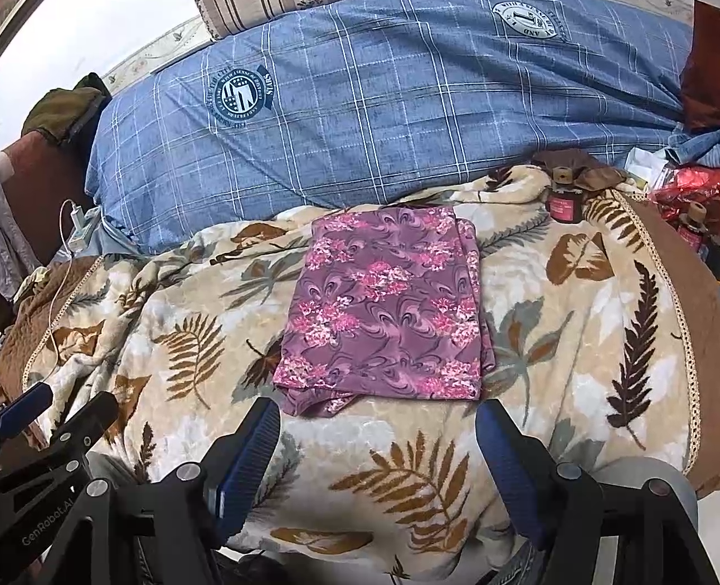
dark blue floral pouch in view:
no
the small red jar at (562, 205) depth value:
470 mm
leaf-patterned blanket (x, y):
(562, 320)
